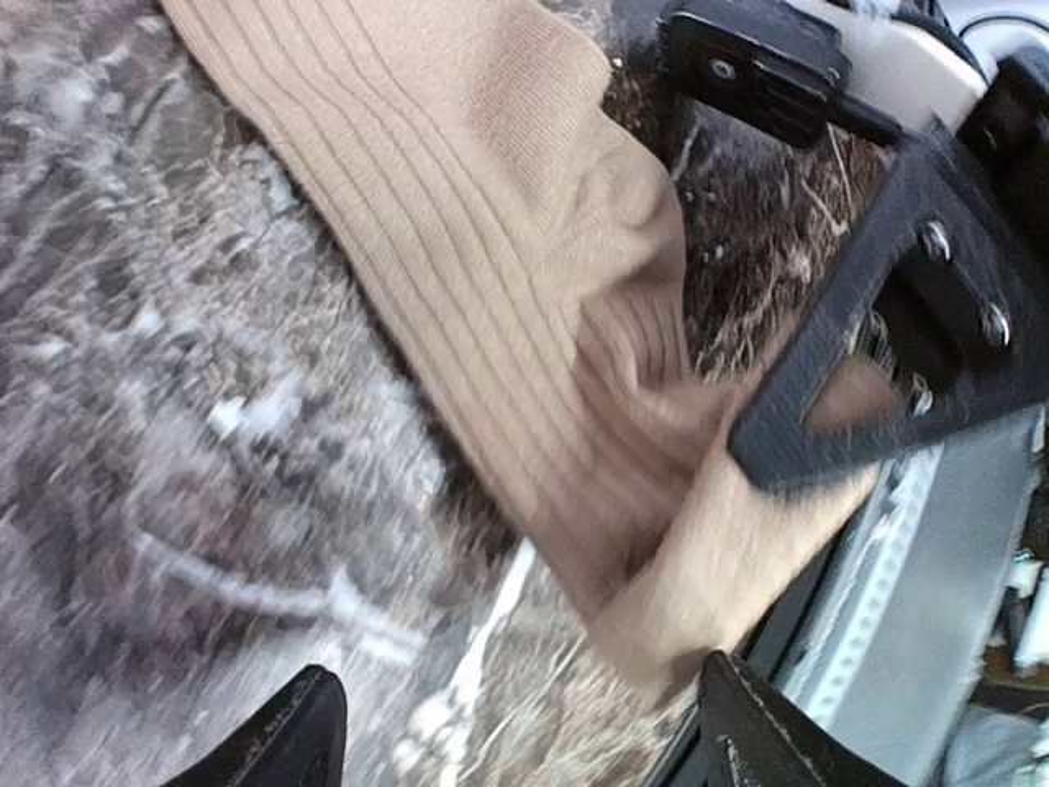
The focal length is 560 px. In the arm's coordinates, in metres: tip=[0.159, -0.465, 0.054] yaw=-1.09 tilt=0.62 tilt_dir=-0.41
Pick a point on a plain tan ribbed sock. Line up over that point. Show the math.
Plain tan ribbed sock: pixel (504, 222)
Going straight down, the gripper lands at: (444, 618)
Offset right in the image ≈ 0.012 m
Offset up in the image ≈ 0.091 m
Image right, in the arm's axes = (cos(yaw), sin(yaw)) = (cos(-1.09), sin(-1.09)) = (0.462, -0.887)
Image up, in the arm's axes = (-sin(yaw), cos(yaw)) = (0.887, 0.462)
Move = offset right × image right + offset up × image up = 0.012 × (0.462, -0.887) + 0.091 × (0.887, 0.462) = (0.086, 0.031) m
New position = tip + move = (0.159, -0.465) + (0.086, 0.031) = (0.245, -0.434) m
Distance to move = √(0.086² + 0.031²) = 0.091 m
Lined up to begin with (within 0.02 m)? 0.091 ≥ 0.02, so no
